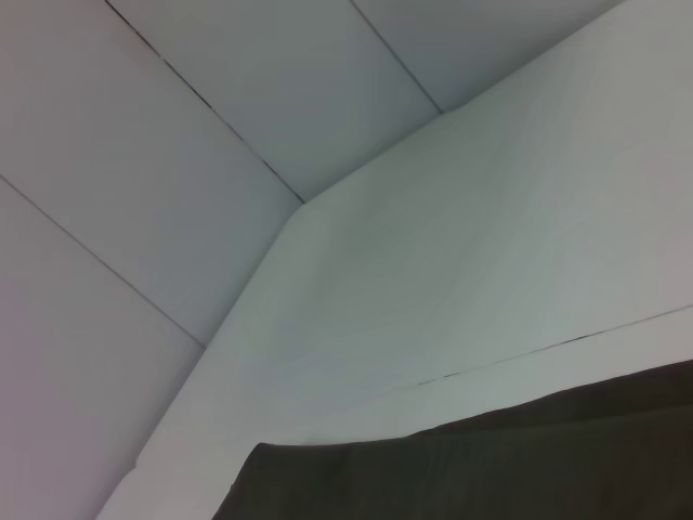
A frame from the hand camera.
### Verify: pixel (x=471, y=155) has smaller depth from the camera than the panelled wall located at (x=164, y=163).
Yes.

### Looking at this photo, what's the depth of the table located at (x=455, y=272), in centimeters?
63.9

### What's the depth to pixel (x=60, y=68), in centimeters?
106.4

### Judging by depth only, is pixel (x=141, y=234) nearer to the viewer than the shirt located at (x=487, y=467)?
No.

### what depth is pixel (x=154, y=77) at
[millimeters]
1174

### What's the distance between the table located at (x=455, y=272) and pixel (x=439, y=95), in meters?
0.475

